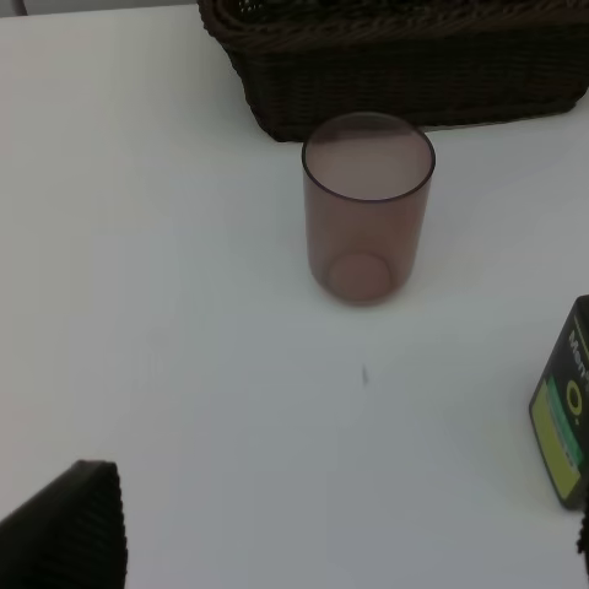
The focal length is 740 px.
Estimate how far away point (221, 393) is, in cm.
39.4
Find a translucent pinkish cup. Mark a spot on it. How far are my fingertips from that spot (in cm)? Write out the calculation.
Where the fingertips would meet: pixel (353, 479), depth: about 12.4 cm
Translucent pinkish cup: pixel (366, 203), depth: about 34.9 cm
Ahead = object depth - fingertip depth = 34.9 - 12.4 = 22.5 cm
Right of the fingertips: about 1.2 cm
Down from the fingertips: about -7.5 cm
Straight-line distance = sqrt(ahead^2 + right^2 + down^2) = sqrt(22.5^2 + 1.2^2 + (-7.5)^2) = 23.7 cm
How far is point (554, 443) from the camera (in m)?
0.352
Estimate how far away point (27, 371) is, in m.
0.401
